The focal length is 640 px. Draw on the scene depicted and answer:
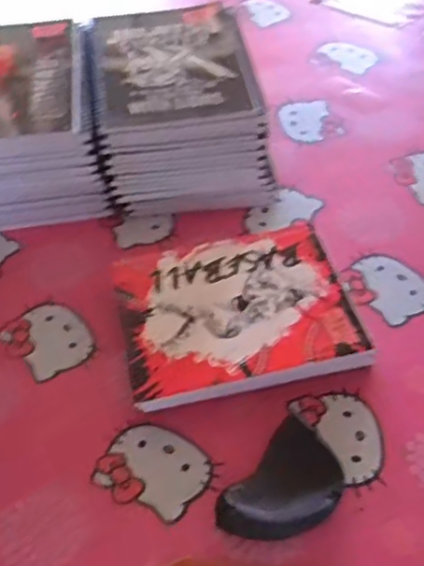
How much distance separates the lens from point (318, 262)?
58.5 cm

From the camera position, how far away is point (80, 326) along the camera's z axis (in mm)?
579

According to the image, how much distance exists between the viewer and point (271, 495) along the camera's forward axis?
46.7 centimetres

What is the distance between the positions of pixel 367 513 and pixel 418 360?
15.1 centimetres

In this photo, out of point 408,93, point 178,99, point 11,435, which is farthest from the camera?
point 408,93

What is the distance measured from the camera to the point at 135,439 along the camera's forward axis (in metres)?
0.513

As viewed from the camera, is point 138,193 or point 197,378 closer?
point 197,378

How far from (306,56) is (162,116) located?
33.1 centimetres

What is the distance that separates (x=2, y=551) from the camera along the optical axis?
0.456m

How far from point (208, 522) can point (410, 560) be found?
0.145 m

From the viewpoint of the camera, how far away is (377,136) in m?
0.746

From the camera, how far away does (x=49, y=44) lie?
0.656 metres

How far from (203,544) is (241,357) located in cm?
14.6

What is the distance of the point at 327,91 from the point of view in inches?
31.39

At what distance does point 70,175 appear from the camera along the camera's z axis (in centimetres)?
61.6

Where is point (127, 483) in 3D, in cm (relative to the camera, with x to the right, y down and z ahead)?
(-6.6, 15.7, 49.2)

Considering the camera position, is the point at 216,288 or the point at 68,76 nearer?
the point at 216,288

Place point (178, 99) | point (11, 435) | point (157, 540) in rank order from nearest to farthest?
point (157, 540) < point (11, 435) < point (178, 99)

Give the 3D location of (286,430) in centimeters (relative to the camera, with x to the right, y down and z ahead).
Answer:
(5.7, 11.3, 49.0)

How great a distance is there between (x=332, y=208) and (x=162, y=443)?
313mm

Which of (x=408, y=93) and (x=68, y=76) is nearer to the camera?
(x=68, y=76)

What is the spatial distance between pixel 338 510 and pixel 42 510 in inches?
8.85

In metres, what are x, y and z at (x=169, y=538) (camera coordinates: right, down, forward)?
(-0.031, 0.188, 0.465)
